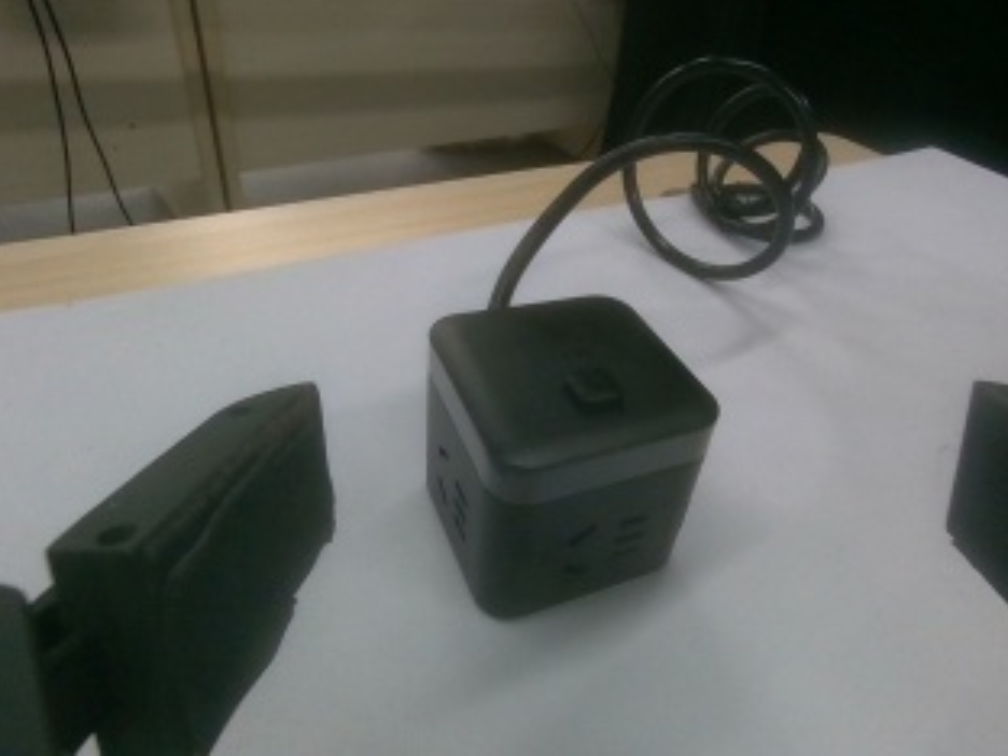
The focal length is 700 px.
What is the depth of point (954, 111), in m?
0.877
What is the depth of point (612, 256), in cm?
34.2
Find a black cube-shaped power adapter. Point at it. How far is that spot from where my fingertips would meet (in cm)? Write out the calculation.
Where the fingertips would meet: pixel (628, 415), depth ≈ 11.4 cm
Black cube-shaped power adapter: pixel (570, 408), depth ≈ 16.1 cm
Forward = object depth - fingertip depth = 16.1 - 11.4 = 4.7 cm
Right of the fingertips ≈ -0.9 cm
Down from the fingertips ≈ 0.2 cm
Straight-line distance = √(forward² + right² + down²) = √(4.7² + (-0.9)² + 0.2²) = 4.8 cm
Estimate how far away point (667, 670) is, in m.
0.175
